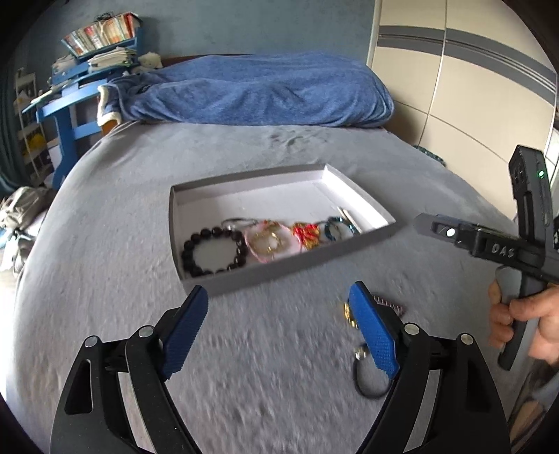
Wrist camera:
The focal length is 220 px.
Tell me: the surface at (285, 359) or the surface at (153, 173), which is nearer the camera? Use a full sentence. Comparing the surface at (285, 359) and the surface at (153, 173), the smaller distance from the camera belongs to the surface at (285, 359).
Now determine: the surface at (275, 109) or the surface at (423, 134), which is farther from the camera? Use a full sentence. Depth comparison of the surface at (275, 109) and the surface at (423, 134): the farther is the surface at (423, 134).
How far into the scene is the surface at (212, 55), counting from the camera? Use a full sentence. The surface at (212, 55) lies at roughly 31.9 inches from the camera.
Q: distance between the surface at (361, 119) and the surface at (423, 134)? Use a full sentence. The surface at (361, 119) and the surface at (423, 134) are 30.3 inches apart.
From the camera, how far is the surface at (361, 119)? Use a full sentence. The range from the camera to the surface at (361, 119) is 33.1 inches.
How far back from the lens is the surface at (239, 68)? Use a full sentence. The camera depth at the surface at (239, 68) is 32.1 inches.
